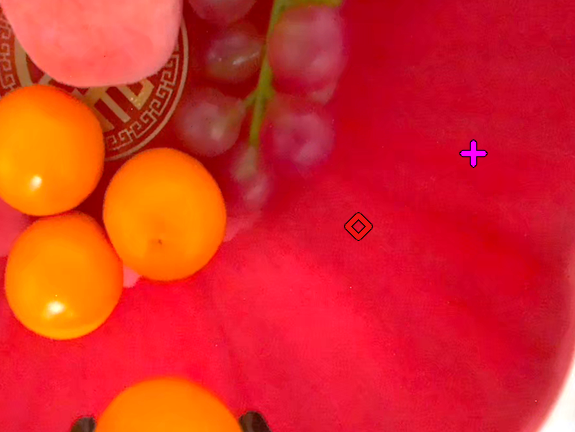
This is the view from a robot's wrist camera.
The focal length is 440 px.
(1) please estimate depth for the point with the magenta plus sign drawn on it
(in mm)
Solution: 111 millimetres.
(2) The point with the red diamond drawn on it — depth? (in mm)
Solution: 123 millimetres.
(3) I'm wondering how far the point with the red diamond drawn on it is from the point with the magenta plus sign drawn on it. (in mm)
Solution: 30 millimetres.
